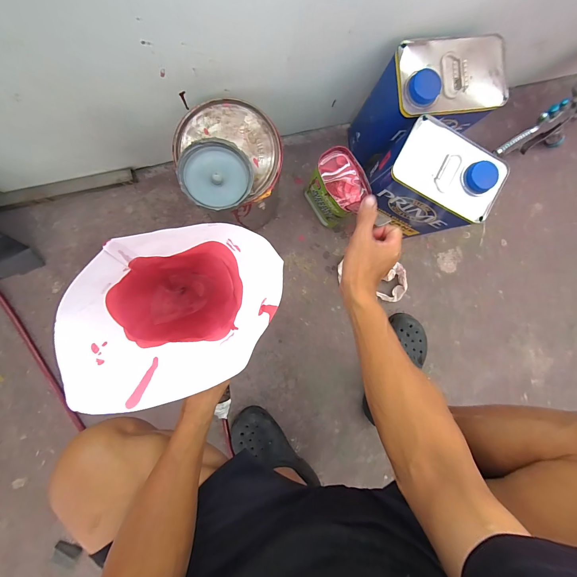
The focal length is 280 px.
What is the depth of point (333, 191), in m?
0.527
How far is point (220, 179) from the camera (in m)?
0.395
